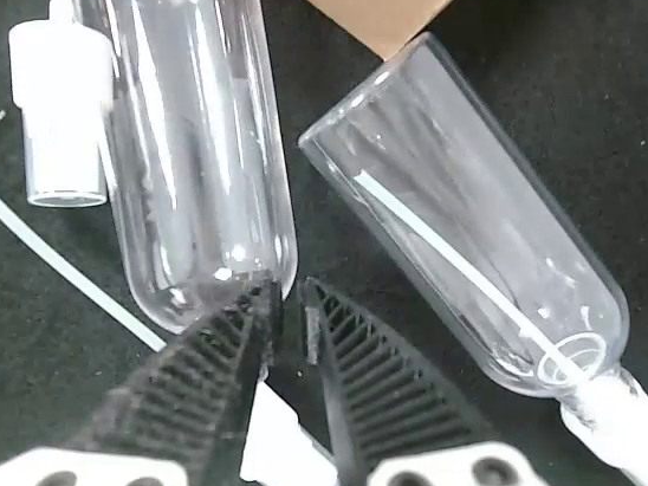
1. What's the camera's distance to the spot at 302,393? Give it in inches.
approx. 6.4 in
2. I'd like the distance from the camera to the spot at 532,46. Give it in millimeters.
approx. 157 mm
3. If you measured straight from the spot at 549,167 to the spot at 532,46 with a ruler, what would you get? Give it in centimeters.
approx. 3.6 cm
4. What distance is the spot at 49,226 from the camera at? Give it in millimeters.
approx. 146 mm
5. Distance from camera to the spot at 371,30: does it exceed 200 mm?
no
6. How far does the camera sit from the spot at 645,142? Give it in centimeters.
approx. 16.4 cm
